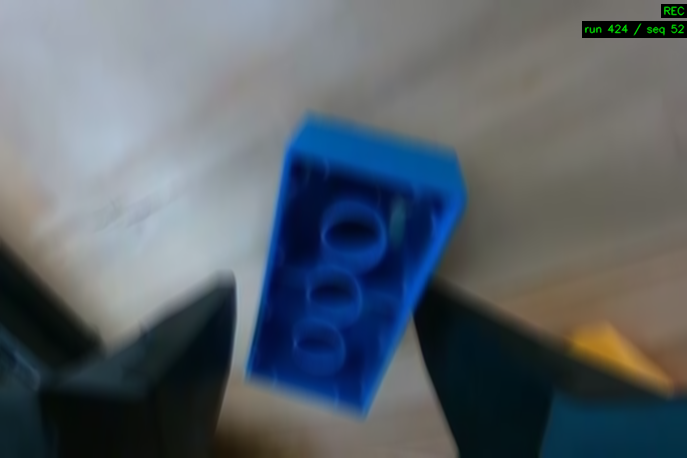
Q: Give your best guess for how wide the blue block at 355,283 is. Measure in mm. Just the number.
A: 32
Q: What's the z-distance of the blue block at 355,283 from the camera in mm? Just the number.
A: 89
